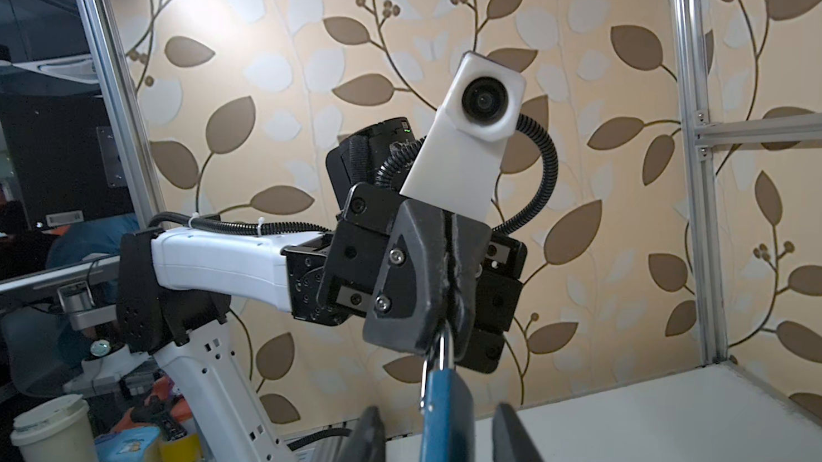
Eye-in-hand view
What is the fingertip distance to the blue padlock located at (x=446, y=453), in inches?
0.4 in
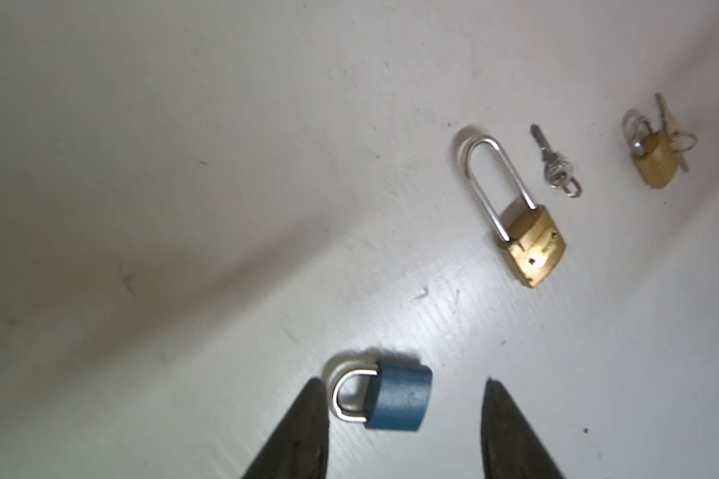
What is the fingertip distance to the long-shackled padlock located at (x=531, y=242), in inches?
3.9 in
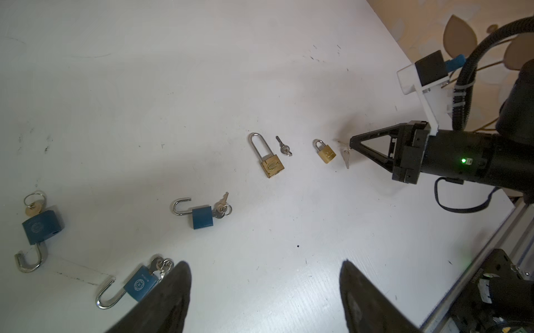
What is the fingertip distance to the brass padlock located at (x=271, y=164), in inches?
8.1 in
